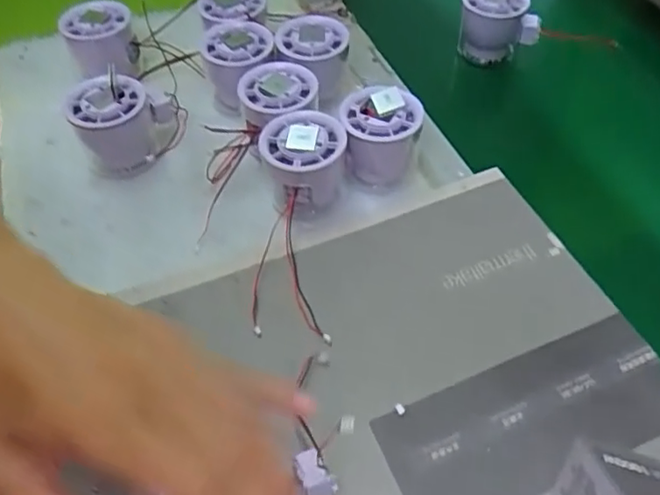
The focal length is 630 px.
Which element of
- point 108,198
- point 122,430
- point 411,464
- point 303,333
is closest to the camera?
point 122,430

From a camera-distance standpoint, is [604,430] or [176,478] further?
[604,430]

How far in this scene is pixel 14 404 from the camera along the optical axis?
226 mm

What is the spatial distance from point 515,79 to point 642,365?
322 mm

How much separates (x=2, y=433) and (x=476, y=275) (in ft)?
0.93

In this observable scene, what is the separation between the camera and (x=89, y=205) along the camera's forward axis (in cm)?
46.5

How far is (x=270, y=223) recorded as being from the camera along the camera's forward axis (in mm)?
436

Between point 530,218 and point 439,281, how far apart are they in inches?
3.04

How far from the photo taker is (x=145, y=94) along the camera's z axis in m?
0.47

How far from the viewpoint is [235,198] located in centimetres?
45.4

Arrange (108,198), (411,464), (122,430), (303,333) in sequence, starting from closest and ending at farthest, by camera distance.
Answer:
1. (122,430)
2. (411,464)
3. (303,333)
4. (108,198)

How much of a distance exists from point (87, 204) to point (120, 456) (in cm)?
29.2

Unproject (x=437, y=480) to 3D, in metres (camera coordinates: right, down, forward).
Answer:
(0.056, 0.122, 0.329)

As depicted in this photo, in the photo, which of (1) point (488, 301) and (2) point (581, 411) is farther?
(1) point (488, 301)

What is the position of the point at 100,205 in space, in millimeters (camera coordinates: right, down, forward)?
(-169, -31, 463)

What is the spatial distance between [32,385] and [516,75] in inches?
19.80

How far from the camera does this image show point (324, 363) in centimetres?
36.7

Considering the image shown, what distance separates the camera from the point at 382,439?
1.131 feet

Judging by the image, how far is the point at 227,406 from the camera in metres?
0.24

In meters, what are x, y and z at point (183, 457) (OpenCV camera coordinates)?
(-0.051, 0.073, 0.217)

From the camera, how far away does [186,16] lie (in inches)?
20.72

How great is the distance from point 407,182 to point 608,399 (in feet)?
0.67

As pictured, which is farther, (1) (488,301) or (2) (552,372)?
(1) (488,301)
